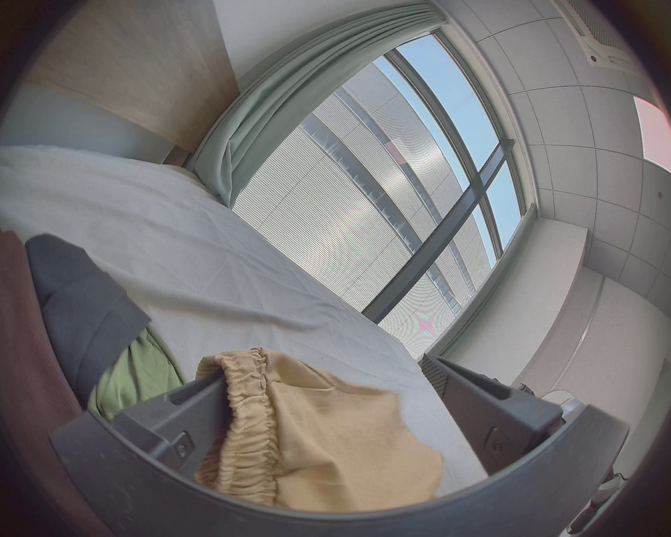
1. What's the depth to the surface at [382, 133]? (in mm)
about 1003 mm
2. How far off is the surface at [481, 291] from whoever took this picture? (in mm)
about 1631 mm
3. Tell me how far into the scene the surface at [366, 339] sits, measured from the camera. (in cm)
about 79.4 cm
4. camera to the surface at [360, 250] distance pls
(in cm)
about 125.2 cm
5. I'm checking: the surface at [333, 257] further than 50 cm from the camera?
yes
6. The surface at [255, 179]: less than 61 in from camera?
yes
